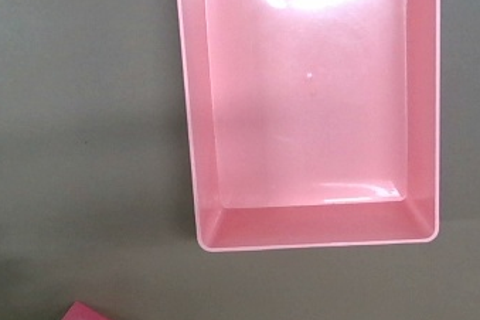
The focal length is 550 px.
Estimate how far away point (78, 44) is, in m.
0.612
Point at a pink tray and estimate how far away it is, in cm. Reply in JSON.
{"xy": [315, 232], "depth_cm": 57.0}
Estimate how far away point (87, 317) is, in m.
0.659
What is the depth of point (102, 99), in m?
0.624
